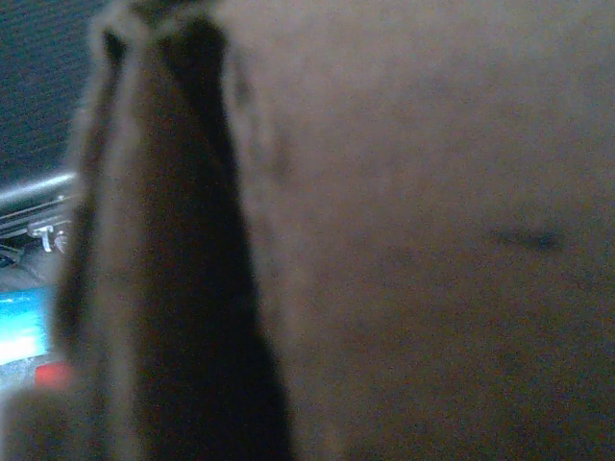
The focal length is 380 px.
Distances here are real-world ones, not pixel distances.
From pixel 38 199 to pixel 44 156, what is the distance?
2.0cm

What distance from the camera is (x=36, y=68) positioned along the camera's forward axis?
17.8 centimetres

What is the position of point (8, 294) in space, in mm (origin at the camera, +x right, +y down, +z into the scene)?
(-150, 31, 183)

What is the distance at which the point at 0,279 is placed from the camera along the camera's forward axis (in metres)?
0.205

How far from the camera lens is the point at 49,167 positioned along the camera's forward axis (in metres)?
0.166

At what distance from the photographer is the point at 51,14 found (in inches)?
7.37

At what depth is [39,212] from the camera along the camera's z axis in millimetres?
179

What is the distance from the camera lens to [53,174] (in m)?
0.166

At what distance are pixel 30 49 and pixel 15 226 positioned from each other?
8.7 cm

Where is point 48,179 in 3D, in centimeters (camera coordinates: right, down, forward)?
(-11.8, -2.3, 16.6)

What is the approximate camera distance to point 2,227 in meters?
0.182

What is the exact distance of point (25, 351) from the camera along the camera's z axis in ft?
0.578

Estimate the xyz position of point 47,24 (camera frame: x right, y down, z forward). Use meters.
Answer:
(-0.132, -0.103, 0.186)

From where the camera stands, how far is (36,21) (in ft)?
0.613
